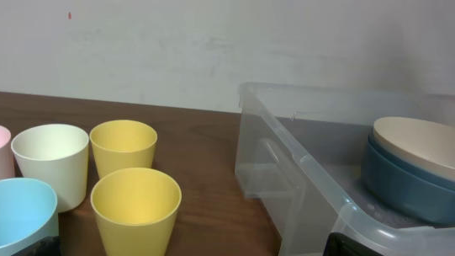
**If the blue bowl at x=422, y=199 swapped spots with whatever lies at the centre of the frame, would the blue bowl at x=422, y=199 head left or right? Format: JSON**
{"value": "left"}

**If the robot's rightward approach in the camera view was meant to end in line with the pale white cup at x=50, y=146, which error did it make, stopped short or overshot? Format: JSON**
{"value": "overshot"}

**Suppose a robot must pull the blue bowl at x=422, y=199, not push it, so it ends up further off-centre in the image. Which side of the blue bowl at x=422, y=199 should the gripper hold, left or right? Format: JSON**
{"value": "right"}

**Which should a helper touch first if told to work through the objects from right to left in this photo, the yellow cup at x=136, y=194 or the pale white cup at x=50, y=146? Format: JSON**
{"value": "the yellow cup"}

